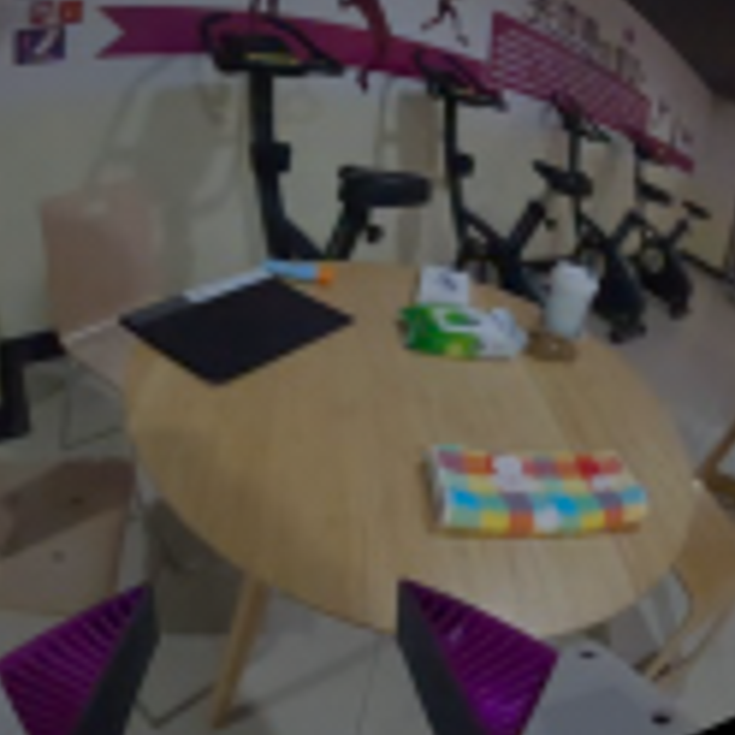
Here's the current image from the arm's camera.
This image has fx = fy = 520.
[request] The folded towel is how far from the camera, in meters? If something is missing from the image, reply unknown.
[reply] 0.6 m
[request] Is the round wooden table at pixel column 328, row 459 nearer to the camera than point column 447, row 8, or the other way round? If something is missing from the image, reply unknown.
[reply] The round wooden table at pixel column 328, row 459
